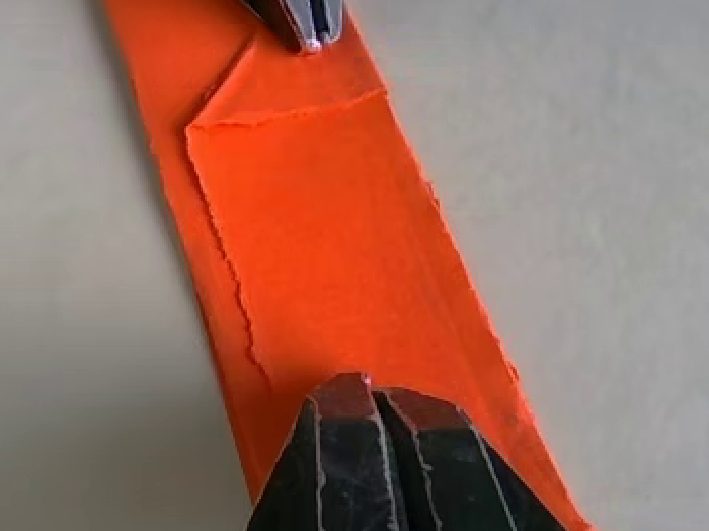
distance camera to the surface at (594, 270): 0.120 m
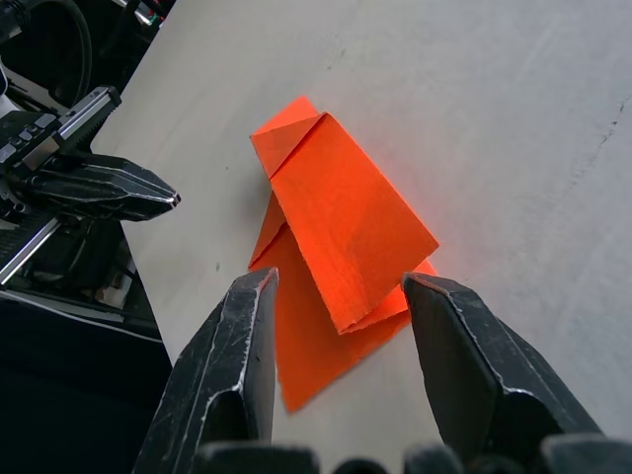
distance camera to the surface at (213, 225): 0.235 m
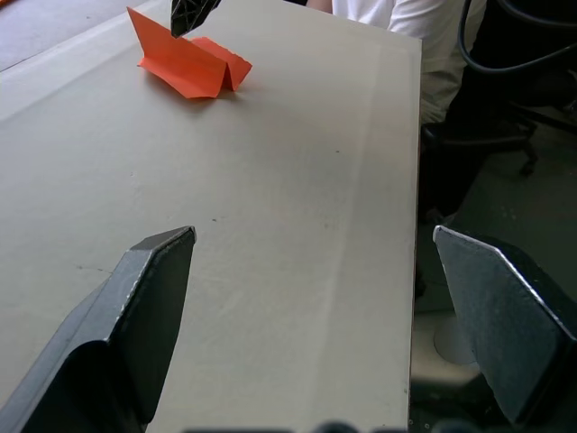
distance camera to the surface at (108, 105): 0.314 m
